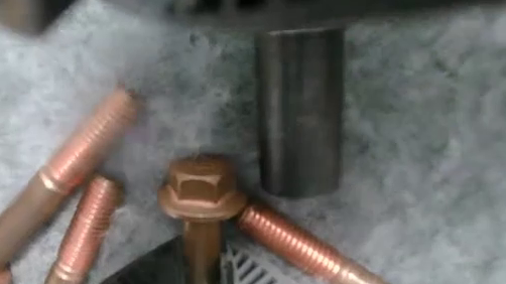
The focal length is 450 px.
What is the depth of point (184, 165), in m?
0.10
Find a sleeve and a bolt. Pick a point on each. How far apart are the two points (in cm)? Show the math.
Sleeve: pixel (298, 115), depth ≈ 9.0 cm
Bolt: pixel (201, 198), depth ≈ 9.8 cm
Difference in the image plane ≈ 2.6 cm
Depth difference = 9.8 − 9.0 = 0.8 cm
Straight-line distance = √(difference in the image plane² + depth difference²) = √(2.6² + 0.8²) = 2.7 cm
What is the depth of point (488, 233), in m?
0.11
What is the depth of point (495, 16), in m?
0.09
